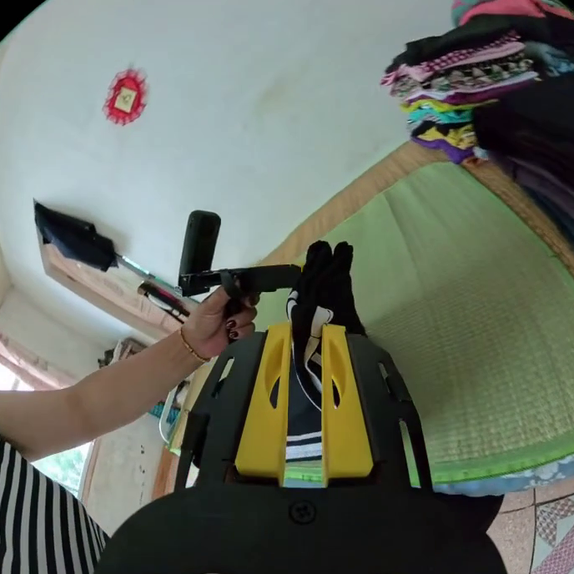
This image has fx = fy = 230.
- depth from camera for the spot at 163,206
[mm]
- I'd say 1261 mm.
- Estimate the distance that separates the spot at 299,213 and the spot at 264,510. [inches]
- Straight line: 49 in.
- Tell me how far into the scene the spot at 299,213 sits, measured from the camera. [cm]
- 121 cm from the camera.
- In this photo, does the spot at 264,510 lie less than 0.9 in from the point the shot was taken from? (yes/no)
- no
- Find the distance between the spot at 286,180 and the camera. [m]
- I'd say 1.10 m.
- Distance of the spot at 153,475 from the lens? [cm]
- Somewhere near 235 cm.
